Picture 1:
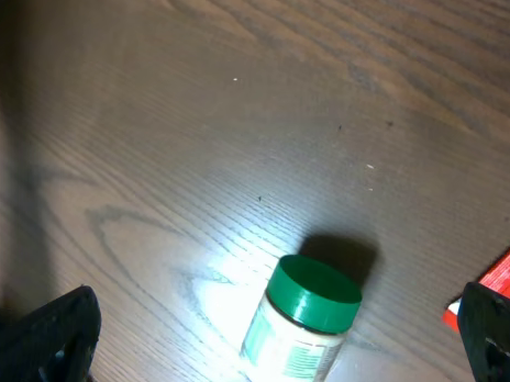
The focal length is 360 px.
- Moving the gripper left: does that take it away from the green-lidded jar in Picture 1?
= Yes.
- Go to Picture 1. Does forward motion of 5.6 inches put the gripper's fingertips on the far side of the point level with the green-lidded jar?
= Yes.
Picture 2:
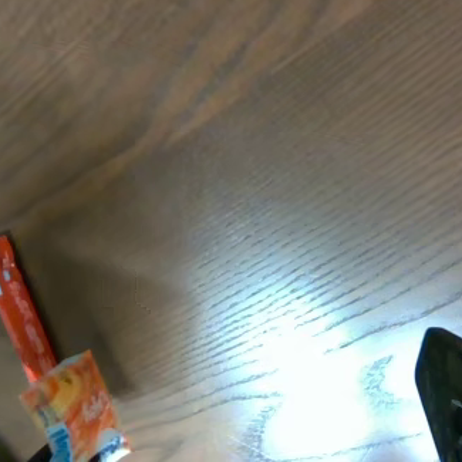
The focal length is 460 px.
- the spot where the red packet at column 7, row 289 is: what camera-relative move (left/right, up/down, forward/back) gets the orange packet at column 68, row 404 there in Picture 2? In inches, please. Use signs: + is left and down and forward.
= (2.3, -2.4, 2.2)
